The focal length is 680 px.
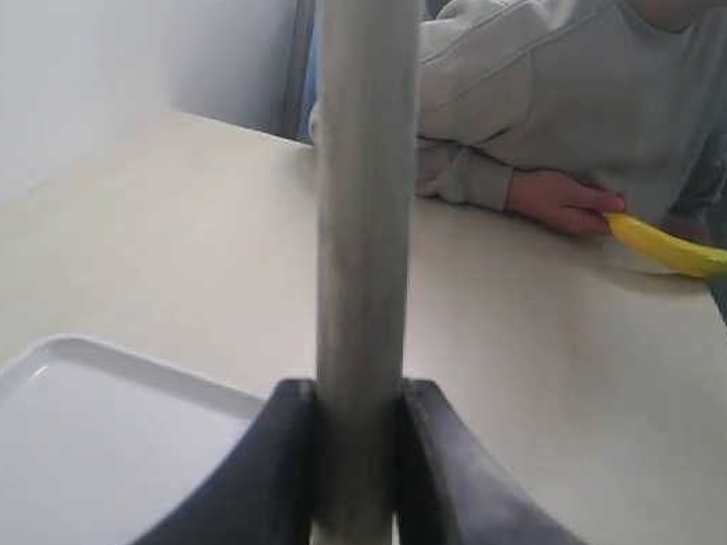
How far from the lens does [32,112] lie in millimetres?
625

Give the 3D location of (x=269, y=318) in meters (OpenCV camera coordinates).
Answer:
(-0.076, 0.037, 0.548)

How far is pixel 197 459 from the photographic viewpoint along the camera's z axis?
0.411m

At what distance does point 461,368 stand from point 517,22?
382 millimetres

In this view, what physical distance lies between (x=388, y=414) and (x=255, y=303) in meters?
0.469

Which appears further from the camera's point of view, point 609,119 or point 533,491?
point 609,119

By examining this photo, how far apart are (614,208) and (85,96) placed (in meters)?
0.577

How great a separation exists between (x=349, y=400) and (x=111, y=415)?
0.367 m

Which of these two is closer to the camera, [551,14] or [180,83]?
[551,14]

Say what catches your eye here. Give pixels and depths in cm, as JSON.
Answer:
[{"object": "tray", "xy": [69, 459], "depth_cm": 39.4}, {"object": "banana", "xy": [676, 245], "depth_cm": 72.7}]

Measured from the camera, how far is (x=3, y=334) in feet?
1.559

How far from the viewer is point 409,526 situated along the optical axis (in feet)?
0.337

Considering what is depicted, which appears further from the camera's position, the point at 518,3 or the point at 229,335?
the point at 518,3

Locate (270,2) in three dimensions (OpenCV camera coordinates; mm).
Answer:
(-156, -454, 1131)

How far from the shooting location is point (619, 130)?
747 mm

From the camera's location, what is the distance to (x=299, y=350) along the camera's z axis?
522 millimetres

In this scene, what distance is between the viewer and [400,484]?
0.357 ft

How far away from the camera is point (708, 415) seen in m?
0.558
